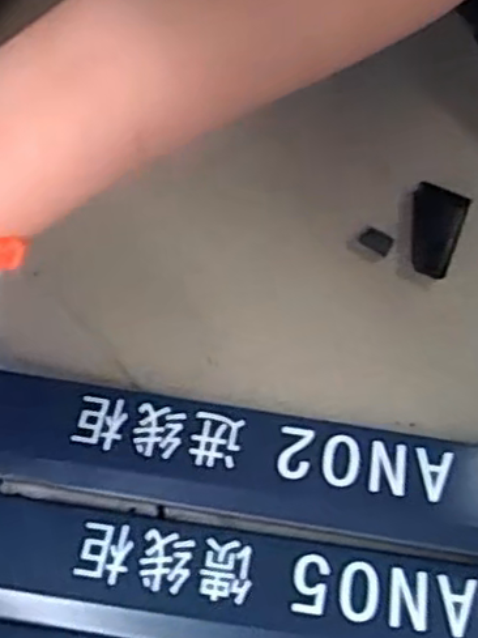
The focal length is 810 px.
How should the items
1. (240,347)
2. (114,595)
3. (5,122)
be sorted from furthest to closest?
(240,347), (114,595), (5,122)

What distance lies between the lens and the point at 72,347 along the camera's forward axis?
19.56 inches

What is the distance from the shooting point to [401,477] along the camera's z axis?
440 mm

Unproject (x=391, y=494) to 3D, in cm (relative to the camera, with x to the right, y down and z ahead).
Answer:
(8.1, 9.3, 43.6)

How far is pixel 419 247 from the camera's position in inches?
19.60

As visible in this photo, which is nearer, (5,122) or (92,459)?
(5,122)

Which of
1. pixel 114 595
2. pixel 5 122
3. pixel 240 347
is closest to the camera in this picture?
pixel 5 122

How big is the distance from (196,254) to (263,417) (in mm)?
125

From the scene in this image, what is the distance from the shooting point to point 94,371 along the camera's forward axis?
487 millimetres

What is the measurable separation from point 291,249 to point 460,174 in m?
0.118

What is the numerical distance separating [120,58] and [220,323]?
246 mm

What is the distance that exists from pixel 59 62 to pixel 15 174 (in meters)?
0.043

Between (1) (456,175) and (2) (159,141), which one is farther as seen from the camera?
(1) (456,175)

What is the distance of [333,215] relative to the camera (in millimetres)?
507

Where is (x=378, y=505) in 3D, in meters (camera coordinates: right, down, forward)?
(0.074, 0.098, 0.435)

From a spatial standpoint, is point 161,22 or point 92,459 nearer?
point 161,22

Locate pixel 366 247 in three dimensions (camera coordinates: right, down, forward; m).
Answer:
(0.079, -0.045, 0.499)

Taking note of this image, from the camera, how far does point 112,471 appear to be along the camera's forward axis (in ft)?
1.452

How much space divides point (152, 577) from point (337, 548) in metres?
0.097

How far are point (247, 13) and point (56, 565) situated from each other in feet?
0.981

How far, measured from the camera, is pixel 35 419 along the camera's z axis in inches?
17.94

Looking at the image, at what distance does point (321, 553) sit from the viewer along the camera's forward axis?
43.5cm

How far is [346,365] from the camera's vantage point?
1.587ft
